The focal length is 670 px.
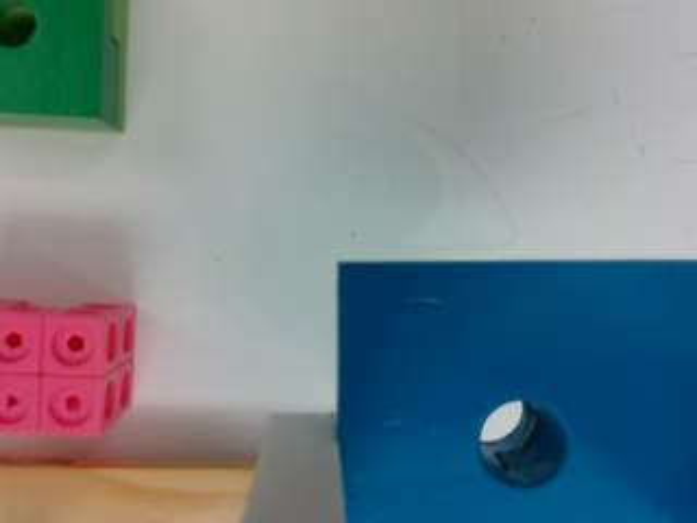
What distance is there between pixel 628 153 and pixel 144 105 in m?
0.19

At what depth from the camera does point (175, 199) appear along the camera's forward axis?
25.6 centimetres

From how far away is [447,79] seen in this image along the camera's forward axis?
260 mm

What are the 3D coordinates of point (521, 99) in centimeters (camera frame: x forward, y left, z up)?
(26.2, -6.7, 6.3)

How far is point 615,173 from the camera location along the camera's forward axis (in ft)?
0.87

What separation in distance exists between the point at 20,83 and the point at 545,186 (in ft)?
0.63

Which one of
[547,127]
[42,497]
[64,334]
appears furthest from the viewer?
[547,127]

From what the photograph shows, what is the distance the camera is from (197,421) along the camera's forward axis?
0.26m

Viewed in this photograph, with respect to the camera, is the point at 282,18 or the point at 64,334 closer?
the point at 64,334

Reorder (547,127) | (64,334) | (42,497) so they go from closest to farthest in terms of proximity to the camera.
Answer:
(64,334) < (42,497) < (547,127)

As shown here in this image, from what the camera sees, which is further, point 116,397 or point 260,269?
point 260,269

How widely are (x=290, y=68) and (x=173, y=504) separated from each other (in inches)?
6.56

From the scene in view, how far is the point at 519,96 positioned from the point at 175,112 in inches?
5.23

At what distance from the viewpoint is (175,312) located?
0.26 m

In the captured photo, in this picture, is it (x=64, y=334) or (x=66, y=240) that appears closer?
(x=64, y=334)

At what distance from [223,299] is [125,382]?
1.83 inches

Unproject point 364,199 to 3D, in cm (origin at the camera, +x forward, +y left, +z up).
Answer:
(26.0, -0.6, 2.4)

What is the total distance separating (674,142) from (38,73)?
0.24 meters

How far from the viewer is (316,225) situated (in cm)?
26.0

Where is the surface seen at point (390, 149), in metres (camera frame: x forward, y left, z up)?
(0.260, -0.016, 0.043)

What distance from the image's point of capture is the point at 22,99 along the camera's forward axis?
223mm

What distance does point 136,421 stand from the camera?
0.848 ft

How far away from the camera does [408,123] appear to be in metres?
0.26
